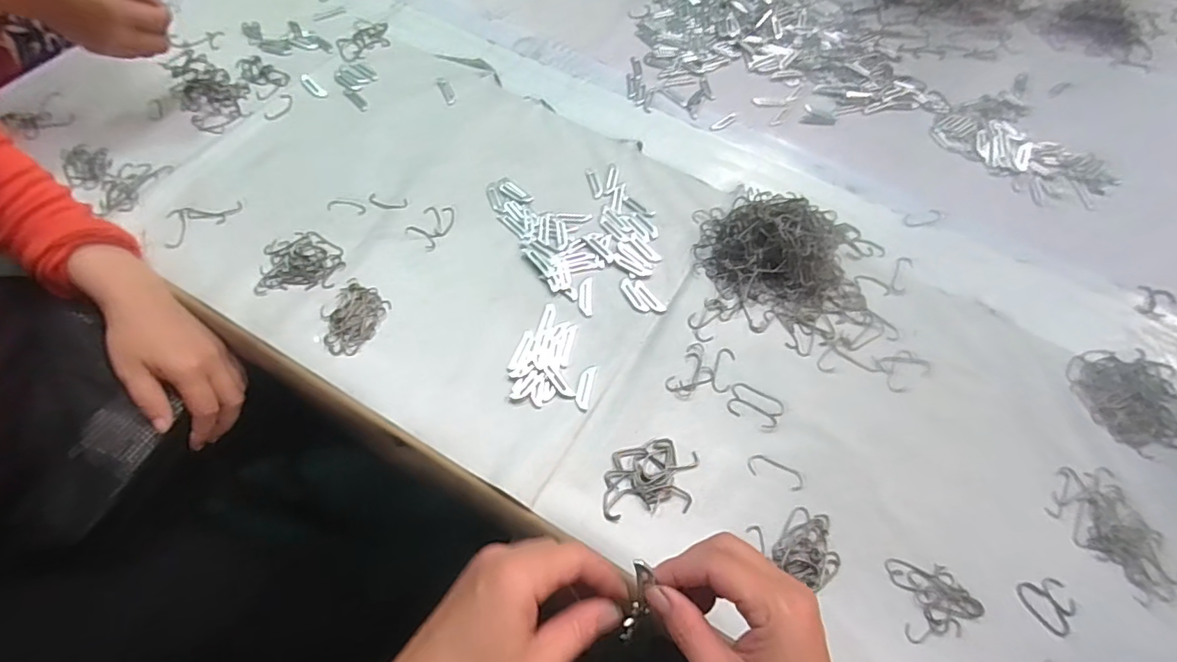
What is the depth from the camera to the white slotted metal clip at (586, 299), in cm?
49.7
